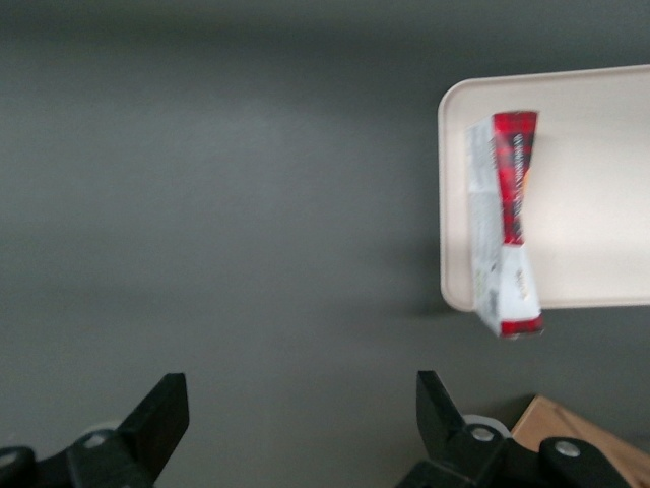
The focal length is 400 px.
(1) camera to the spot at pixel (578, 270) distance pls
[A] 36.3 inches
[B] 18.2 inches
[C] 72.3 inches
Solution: [B] 18.2 inches
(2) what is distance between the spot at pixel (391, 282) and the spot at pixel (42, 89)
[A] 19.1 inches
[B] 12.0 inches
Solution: [A] 19.1 inches
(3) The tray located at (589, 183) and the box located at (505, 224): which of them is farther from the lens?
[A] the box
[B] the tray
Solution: [B] the tray
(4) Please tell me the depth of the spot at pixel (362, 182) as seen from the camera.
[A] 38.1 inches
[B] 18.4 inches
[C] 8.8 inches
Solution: [B] 18.4 inches
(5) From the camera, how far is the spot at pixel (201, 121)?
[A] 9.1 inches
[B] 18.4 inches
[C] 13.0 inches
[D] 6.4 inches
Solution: [B] 18.4 inches
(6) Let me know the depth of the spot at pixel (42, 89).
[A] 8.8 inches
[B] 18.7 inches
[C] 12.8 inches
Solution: [B] 18.7 inches
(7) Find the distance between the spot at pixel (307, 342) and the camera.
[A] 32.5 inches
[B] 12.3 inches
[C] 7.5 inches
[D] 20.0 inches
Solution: [D] 20.0 inches
